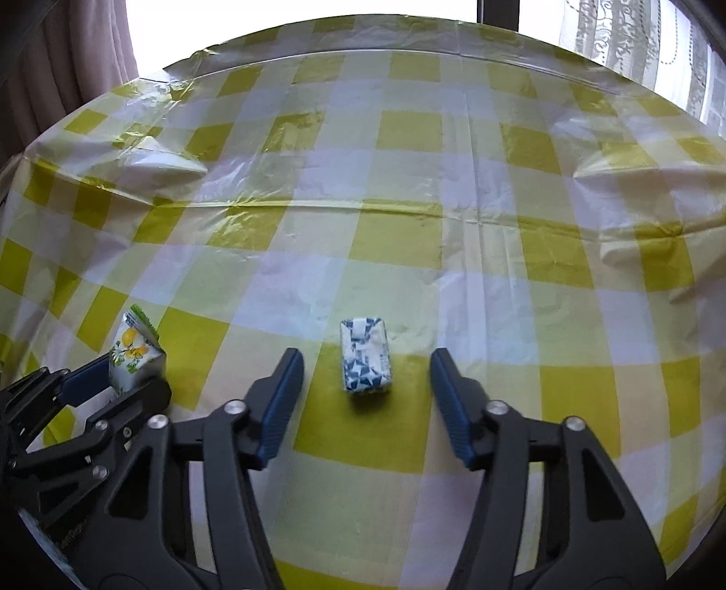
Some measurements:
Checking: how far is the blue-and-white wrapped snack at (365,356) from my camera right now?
115 millimeters

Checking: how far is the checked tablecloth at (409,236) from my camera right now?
173 millimeters

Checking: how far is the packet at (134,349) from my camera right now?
103 millimeters

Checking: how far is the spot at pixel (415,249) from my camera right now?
167 millimeters

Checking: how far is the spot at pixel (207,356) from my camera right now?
131 millimeters

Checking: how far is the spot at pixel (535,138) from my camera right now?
201 millimeters

